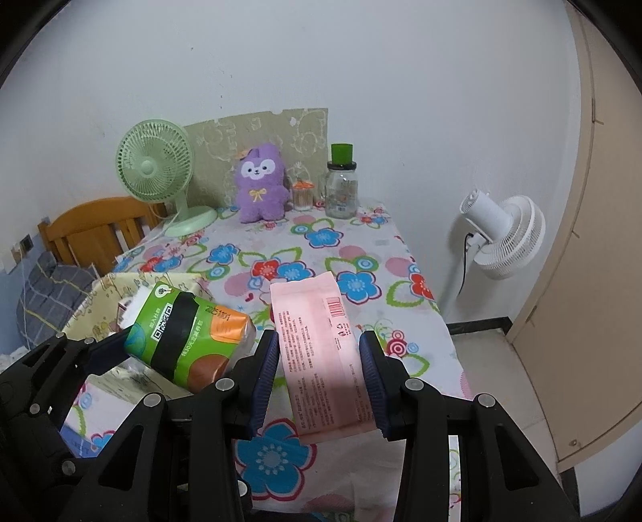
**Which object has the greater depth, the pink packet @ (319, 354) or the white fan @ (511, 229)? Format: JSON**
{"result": "white fan"}

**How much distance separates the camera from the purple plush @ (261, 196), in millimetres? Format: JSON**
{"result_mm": 584}

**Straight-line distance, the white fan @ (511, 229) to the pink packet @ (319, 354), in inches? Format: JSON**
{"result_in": 28.1}

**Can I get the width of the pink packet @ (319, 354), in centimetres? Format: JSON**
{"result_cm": 3.7}

